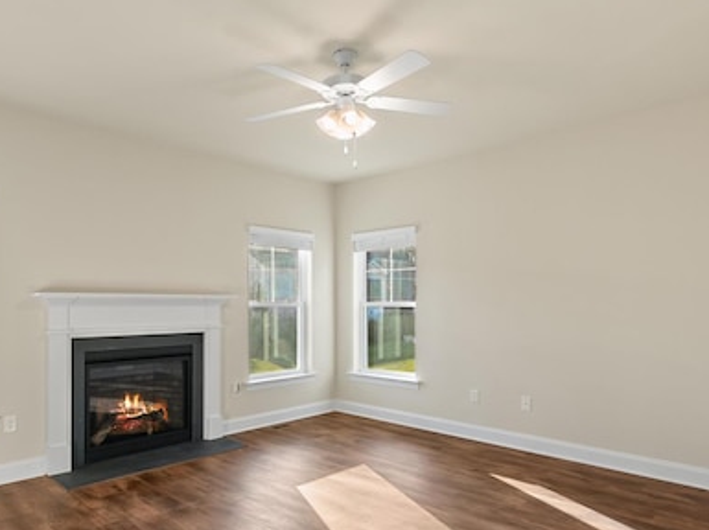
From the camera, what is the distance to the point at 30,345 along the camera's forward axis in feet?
12.4

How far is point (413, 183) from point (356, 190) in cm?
76

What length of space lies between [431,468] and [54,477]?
112 inches

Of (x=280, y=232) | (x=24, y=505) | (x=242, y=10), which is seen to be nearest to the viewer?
(x=242, y=10)

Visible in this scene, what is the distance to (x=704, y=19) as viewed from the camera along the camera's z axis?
2845 mm

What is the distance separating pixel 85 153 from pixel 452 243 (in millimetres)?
3324

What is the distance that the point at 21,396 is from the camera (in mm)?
3711

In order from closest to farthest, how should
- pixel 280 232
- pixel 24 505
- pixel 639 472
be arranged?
pixel 24 505 < pixel 639 472 < pixel 280 232

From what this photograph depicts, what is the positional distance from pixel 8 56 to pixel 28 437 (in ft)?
8.53

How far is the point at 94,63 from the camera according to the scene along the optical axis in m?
3.16

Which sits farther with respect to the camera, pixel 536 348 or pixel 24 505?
pixel 536 348

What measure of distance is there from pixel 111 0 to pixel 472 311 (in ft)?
12.3

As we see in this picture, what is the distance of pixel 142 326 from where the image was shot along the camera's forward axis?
439 centimetres

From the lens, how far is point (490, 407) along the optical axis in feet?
15.9

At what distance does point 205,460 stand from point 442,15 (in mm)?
3602

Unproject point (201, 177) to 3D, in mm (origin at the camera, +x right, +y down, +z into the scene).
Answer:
(-1447, -805, 4988)

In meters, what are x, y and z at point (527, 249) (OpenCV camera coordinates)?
(1.50, -0.12, 4.71)

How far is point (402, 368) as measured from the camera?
5.69 m

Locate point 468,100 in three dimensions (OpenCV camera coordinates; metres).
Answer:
(0.79, -1.13, 3.83)

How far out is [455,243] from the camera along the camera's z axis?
17.0 ft

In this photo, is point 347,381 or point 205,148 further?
point 347,381

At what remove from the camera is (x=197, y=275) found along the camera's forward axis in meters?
4.92

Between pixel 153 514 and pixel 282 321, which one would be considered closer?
pixel 153 514
